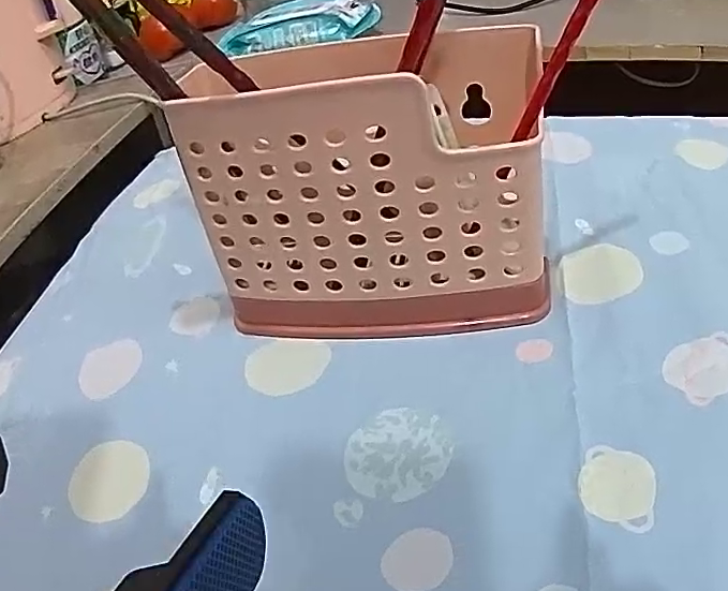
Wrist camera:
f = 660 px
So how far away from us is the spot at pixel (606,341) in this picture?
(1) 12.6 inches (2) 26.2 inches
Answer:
(1)
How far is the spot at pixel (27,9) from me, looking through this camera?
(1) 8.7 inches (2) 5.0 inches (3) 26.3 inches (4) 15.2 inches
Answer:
(3)
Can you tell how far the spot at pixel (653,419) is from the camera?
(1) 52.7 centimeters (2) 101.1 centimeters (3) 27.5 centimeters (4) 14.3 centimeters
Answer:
(3)
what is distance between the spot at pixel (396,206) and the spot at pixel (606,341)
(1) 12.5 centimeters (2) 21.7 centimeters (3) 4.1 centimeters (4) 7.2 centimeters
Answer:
(1)
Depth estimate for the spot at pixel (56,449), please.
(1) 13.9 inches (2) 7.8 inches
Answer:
(1)
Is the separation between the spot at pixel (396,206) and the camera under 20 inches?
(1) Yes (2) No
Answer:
(1)
